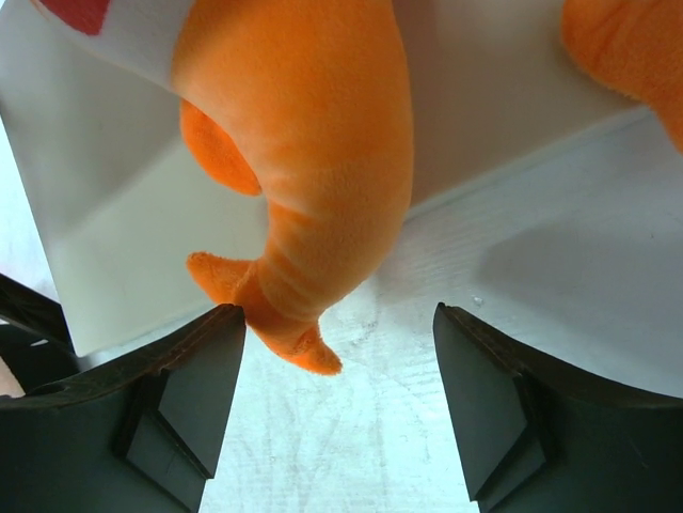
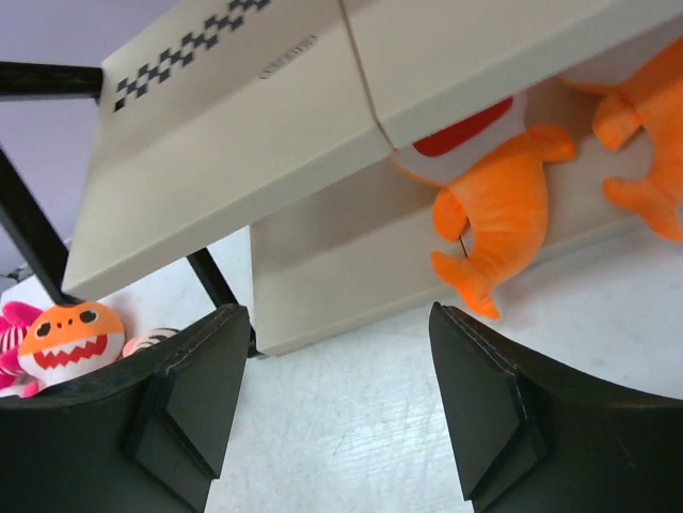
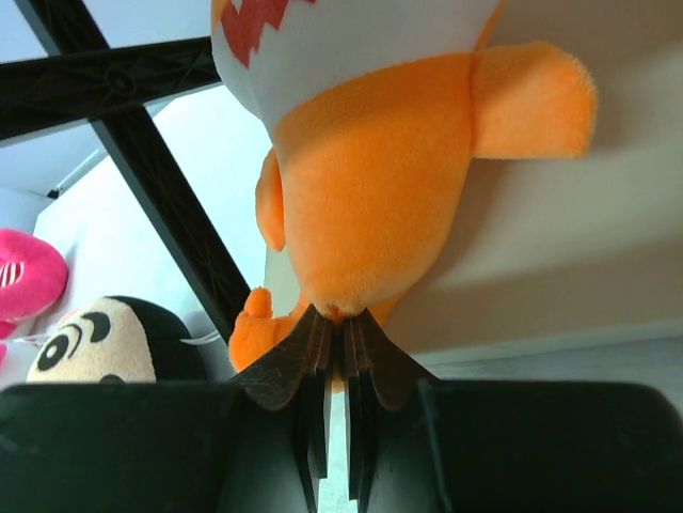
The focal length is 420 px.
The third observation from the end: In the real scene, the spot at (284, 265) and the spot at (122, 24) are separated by 3 inches, point to point.
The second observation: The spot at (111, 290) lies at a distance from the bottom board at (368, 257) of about 9 inches.
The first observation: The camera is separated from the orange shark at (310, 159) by 4 inches.
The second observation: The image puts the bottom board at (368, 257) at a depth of 16 inches.
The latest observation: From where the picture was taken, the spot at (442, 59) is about 5 inches away.
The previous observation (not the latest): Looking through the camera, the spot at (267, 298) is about 18 inches away.
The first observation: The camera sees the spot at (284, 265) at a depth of 5 inches.
